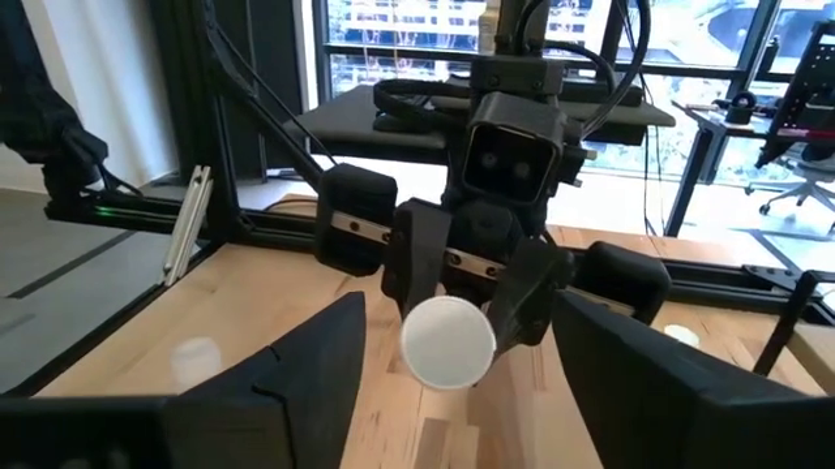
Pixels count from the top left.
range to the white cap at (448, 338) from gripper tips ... 13 mm
